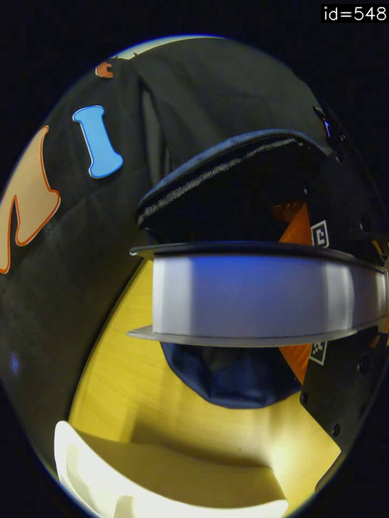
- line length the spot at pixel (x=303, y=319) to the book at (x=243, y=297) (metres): 0.034
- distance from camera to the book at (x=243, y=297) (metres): 0.068
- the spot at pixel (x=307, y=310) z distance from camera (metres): 0.060
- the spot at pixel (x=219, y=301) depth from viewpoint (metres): 0.070
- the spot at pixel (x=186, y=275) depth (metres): 0.076
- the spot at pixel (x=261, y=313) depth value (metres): 0.065
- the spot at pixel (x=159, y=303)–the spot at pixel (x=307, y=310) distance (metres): 0.078
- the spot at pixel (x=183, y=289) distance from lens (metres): 0.075
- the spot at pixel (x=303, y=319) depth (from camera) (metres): 0.059
